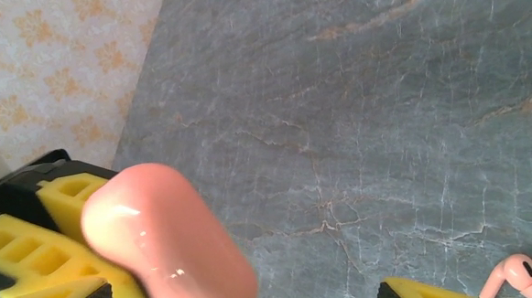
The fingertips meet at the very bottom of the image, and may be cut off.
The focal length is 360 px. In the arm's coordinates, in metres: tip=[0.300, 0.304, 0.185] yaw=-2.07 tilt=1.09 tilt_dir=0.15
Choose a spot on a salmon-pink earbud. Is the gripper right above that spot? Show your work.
Salmon-pink earbud: pixel (515, 271)
Spot straight below the gripper: (468, 287)
Error right in the image: about 0.026 m
Error up in the image: about 0.007 m
Image right, in the arm's axes = (cos(yaw), sin(yaw)) = (cos(-2.07), sin(-2.07)) = (-0.479, -0.878)
Image up, in the arm's axes = (-sin(yaw), cos(yaw)) = (0.878, -0.479)
Move = error right * image right + error up * image up = 0.026 * (-0.479, -0.878) + 0.007 * (0.878, -0.479) = (-0.006, -0.026) m
Target = tip + move = (0.300, 0.304) + (-0.006, -0.026) = (0.294, 0.278) m
Distance to move = sqrt((-0.006)^2 + (-0.026)^2) = 0.027 m
Lined up (within 0.02 m)? 0.027 >= 0.02, so no
